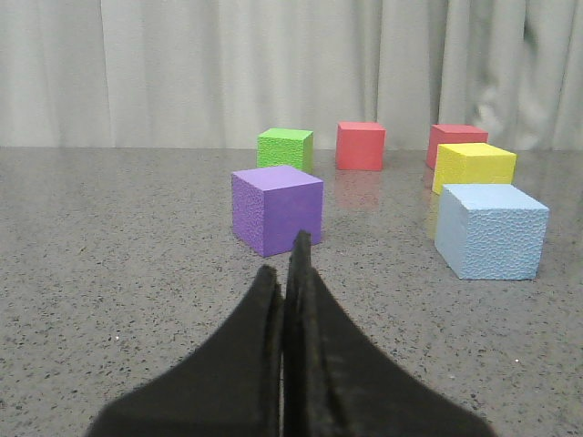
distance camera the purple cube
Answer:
Approx. 365 millimetres
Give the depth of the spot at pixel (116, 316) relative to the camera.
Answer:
Approx. 289 millimetres
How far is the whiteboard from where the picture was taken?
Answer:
Not in this picture
